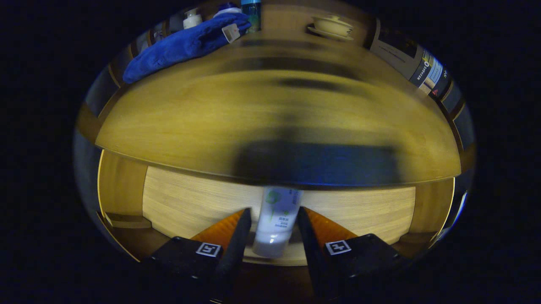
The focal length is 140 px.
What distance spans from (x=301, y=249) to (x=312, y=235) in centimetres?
8.5

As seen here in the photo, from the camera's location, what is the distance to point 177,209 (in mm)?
148

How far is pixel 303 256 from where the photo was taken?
0.133 meters

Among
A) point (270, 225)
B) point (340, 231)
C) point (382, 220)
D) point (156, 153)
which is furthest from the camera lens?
point (156, 153)

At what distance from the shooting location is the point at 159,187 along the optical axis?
158mm

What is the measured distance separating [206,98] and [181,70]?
17.6cm

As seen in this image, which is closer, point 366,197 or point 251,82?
point 366,197

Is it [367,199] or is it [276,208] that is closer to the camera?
[276,208]

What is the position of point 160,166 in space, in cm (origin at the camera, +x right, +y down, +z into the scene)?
(-17.9, 1.7, 16.2)

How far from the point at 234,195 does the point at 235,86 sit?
7.00 inches

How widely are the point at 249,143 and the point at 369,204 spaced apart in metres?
0.186

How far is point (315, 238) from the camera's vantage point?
0.254ft

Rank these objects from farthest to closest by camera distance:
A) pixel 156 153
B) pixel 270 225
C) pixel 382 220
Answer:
1. pixel 156 153
2. pixel 382 220
3. pixel 270 225

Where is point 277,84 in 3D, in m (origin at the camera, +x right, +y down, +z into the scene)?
(0.004, -0.122, 0.176)

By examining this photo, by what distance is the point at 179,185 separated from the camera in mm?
159

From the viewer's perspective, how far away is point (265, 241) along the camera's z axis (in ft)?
0.353

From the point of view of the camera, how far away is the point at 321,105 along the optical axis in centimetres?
16.7

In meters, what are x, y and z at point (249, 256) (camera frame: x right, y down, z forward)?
(-0.033, 0.148, 0.133)

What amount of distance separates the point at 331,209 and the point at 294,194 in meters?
0.067

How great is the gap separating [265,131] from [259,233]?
0.130 meters

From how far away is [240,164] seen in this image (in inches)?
6.22

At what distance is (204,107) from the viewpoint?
0.582 ft

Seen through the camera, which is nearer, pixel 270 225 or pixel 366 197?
pixel 270 225
